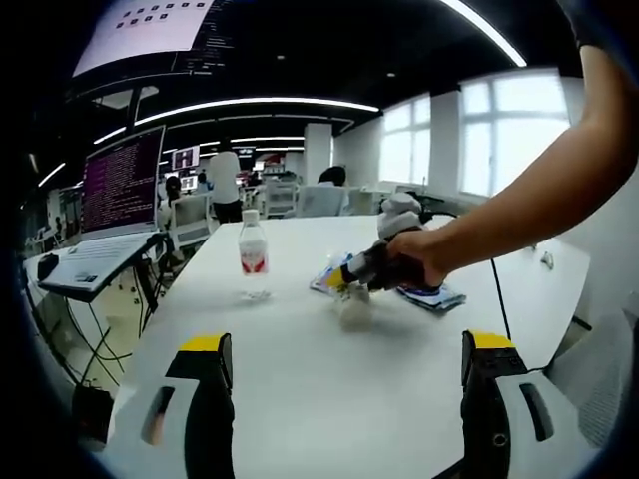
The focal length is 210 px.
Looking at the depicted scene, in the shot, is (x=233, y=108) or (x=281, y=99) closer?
(x=281, y=99)

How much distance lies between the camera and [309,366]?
25.0cm

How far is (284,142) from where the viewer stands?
5.826 metres

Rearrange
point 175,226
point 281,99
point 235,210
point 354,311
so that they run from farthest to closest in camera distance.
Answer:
point 281,99 → point 235,210 → point 175,226 → point 354,311

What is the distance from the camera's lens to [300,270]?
53.2 centimetres

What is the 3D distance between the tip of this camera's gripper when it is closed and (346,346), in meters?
0.196

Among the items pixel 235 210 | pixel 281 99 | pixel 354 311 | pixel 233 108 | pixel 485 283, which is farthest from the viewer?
pixel 233 108

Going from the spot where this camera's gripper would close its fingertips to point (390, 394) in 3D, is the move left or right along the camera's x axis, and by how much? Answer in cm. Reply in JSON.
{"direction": "right", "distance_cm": 6.4}

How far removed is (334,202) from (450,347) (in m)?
1.655

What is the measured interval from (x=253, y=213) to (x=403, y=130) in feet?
14.192

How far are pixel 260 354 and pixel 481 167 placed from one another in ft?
10.032

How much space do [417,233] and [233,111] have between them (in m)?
5.640

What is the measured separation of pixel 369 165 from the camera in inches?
204.51

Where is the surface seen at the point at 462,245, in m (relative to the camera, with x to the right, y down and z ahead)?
(0.140, 0.000, 0.215)

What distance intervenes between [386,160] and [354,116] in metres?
1.946

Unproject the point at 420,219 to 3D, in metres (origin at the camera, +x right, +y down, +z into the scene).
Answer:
(0.123, -0.041, 0.307)

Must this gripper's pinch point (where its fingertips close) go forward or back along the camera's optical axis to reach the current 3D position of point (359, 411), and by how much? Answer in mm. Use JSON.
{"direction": "forward", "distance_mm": 61}

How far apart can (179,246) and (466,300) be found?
2277mm

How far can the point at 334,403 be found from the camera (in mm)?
196

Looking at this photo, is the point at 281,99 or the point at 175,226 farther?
the point at 281,99

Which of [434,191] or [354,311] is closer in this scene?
[354,311]

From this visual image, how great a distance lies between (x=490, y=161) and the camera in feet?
6.776

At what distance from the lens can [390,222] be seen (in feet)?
1.004

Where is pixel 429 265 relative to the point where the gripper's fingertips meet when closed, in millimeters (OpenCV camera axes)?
(112, -26, 120)

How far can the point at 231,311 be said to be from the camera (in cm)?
34.7

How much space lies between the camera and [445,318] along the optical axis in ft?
1.138

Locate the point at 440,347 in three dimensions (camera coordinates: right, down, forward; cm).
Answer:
(15.7, 16.0, 27.8)
